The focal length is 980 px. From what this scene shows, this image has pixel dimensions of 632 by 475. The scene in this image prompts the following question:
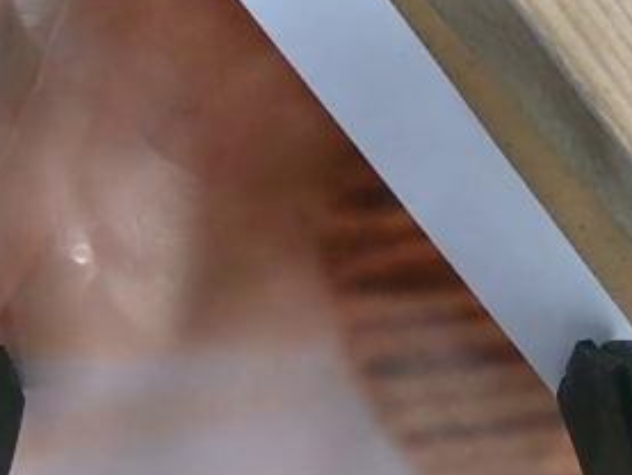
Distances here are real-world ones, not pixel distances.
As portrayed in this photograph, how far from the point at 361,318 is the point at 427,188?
2.4 centimetres

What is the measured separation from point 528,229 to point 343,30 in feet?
0.134

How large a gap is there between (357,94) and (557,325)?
0.049m

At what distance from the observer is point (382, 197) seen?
0.476 ft

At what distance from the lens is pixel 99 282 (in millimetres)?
152

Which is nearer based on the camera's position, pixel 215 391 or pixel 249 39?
pixel 249 39

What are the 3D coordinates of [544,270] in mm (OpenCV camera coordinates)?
(35, 5, 149)

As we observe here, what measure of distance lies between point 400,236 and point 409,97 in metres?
0.022

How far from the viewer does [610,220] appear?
14.7 cm

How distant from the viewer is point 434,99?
139 mm

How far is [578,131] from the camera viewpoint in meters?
0.141

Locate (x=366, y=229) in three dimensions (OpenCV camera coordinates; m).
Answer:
(0.008, -0.001, 0.147)

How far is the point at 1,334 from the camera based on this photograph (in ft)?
0.513

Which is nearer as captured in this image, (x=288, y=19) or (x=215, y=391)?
(x=288, y=19)

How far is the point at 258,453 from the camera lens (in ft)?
0.538

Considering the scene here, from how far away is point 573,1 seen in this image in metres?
0.115

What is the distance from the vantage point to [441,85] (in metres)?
0.138

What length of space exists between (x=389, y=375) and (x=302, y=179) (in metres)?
0.036

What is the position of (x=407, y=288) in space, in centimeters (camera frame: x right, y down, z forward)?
(1.4, 0.8, 15.1)

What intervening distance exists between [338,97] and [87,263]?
4.6 cm
